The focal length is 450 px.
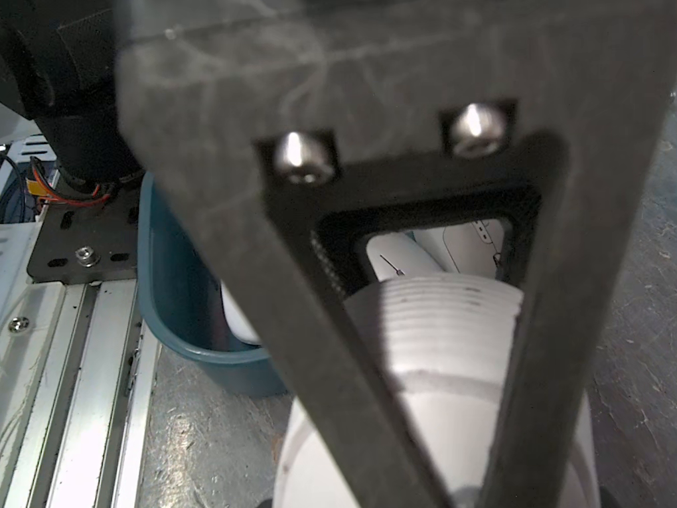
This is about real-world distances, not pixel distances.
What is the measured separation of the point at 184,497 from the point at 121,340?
10.2 cm

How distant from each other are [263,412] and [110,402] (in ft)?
0.272

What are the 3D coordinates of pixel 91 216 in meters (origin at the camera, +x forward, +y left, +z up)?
(0.351, 0.162, 0.022)

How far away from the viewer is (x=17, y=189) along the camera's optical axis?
0.383 m

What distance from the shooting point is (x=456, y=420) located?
0.060 meters

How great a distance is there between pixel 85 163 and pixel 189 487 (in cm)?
21.2

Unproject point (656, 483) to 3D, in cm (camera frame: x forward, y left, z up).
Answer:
(21.7, -18.0, -12.2)

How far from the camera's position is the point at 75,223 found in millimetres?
347

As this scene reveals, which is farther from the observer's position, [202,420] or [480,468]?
[202,420]

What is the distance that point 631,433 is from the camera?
0.234 metres

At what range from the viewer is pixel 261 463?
0.808 ft

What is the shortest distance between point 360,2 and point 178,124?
0.075 ft

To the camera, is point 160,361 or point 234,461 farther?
point 160,361

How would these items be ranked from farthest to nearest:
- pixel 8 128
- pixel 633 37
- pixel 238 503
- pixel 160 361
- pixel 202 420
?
pixel 8 128, pixel 160 361, pixel 202 420, pixel 238 503, pixel 633 37

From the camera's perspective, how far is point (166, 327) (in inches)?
8.97

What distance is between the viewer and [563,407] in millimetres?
50

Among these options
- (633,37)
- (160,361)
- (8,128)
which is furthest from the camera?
(8,128)

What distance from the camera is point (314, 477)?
0.064 m

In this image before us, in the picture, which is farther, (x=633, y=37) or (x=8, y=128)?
(x=8, y=128)

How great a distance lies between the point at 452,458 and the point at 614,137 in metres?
0.044

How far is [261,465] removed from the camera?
24.5 cm

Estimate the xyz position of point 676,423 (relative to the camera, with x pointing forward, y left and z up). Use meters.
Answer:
(0.235, -0.209, -0.098)

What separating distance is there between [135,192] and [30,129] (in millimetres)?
125
